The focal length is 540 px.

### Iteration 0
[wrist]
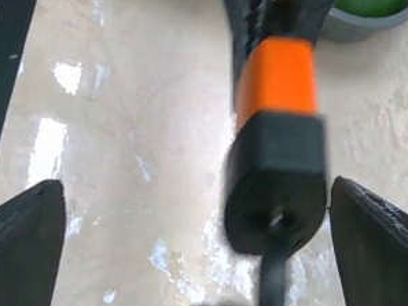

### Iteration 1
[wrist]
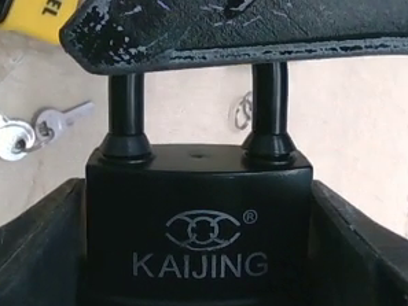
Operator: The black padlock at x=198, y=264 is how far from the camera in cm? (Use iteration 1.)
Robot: 12.4 cm.
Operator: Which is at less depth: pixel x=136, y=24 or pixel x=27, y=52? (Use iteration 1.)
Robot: Pixel x=136, y=24.
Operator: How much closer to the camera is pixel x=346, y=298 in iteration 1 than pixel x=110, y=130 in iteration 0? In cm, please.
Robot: 33.9 cm.
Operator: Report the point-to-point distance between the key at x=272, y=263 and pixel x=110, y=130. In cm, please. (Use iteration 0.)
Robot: 34.0 cm.
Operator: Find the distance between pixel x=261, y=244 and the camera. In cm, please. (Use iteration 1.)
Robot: 12.5 cm.
